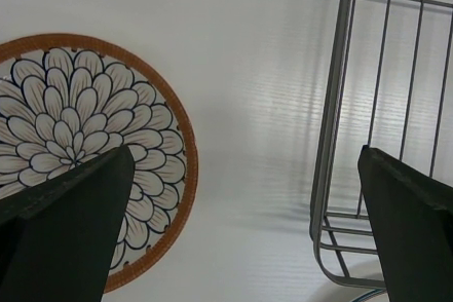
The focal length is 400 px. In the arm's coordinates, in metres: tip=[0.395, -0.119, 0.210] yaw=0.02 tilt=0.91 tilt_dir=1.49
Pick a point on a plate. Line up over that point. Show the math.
Plate: pixel (42, 103)
Where the gripper would land: (221, 134)
Offset right in the picture ≈ -0.144 m
Offset up in the picture ≈ 0.027 m
Picture right, in the arm's axes = (cos(yaw), sin(yaw)) = (cos(0.02), sin(0.02)) = (1.000, 0.020)
Picture up, in the arm's axes = (-sin(yaw), cos(yaw)) = (-0.020, 1.000)
Move = offset right × picture right + offset up × picture up = -0.144 × (1.000, 0.020) + 0.027 × (-0.020, 1.000) = (-0.145, 0.024) m
New position = tip + move = (0.395, -0.119) + (-0.145, 0.024) = (0.250, -0.095) m
Distance to move = √((-0.145)² + 0.024²) = 0.147 m
Lined up before the move (within 0.02 m)? 0.147 ≥ 0.02, so no
